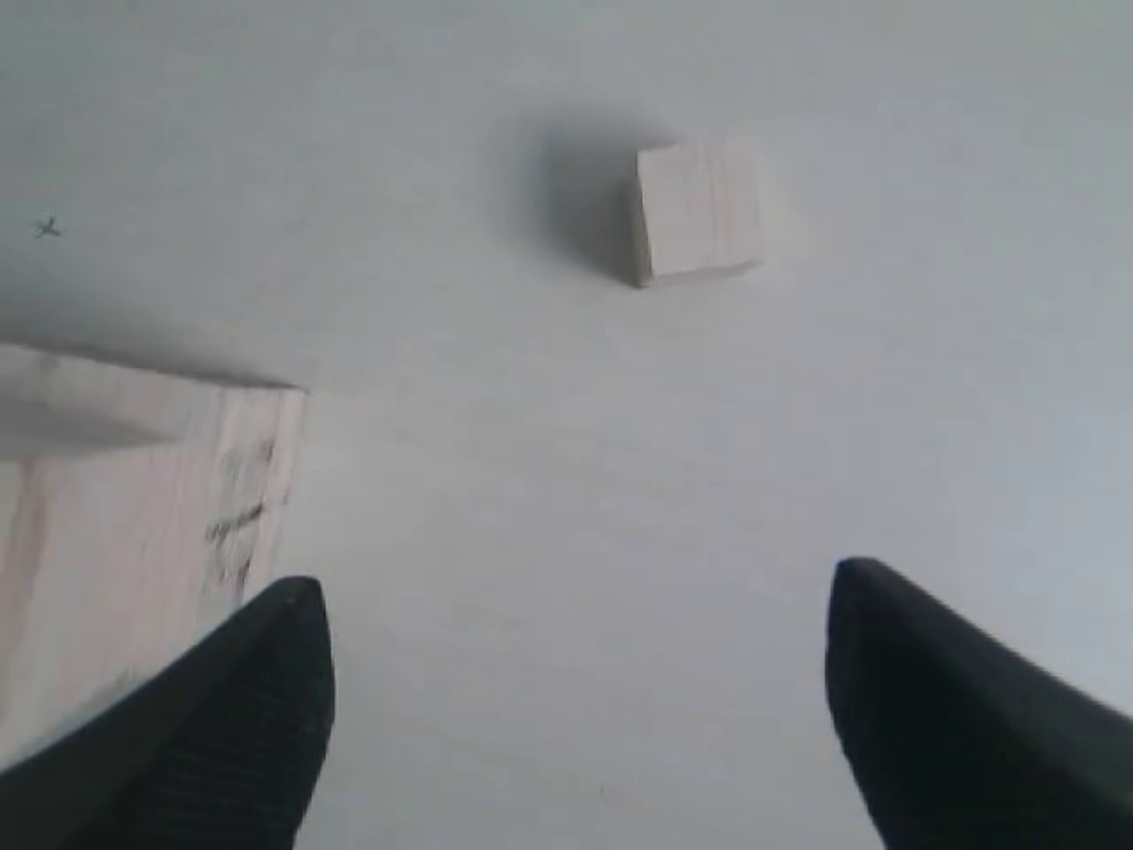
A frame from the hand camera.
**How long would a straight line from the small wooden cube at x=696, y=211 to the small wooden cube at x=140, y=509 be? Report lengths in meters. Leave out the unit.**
0.185

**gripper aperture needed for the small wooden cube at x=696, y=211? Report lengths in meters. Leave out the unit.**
0.039

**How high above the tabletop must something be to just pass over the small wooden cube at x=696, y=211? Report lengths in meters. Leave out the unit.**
0.041

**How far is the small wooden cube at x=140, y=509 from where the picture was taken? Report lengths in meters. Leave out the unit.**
0.219

